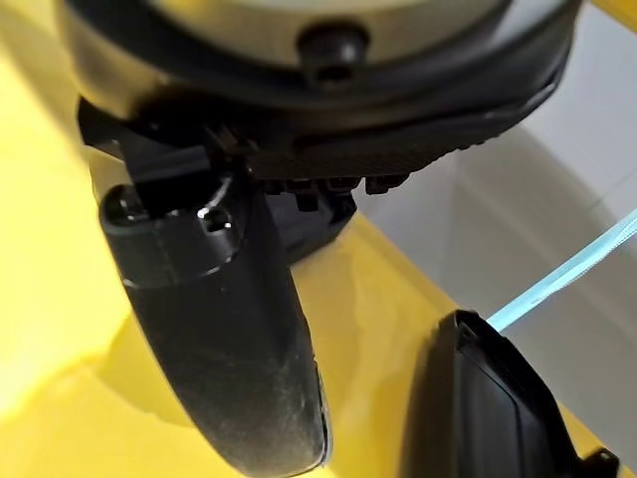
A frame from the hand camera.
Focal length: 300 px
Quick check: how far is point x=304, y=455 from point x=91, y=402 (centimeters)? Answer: The distance from point x=304, y=455 to point x=91, y=402 is 8.6cm.
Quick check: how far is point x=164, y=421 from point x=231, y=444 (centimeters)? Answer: The distance from point x=164, y=421 to point x=231, y=444 is 6.2cm.
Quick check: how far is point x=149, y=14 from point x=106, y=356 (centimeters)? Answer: The distance from point x=149, y=14 to point x=106, y=356 is 12.8cm.
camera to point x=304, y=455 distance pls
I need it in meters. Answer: The range from the camera to point x=304, y=455 is 0.086m.
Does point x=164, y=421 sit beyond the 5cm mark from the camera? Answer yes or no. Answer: Yes
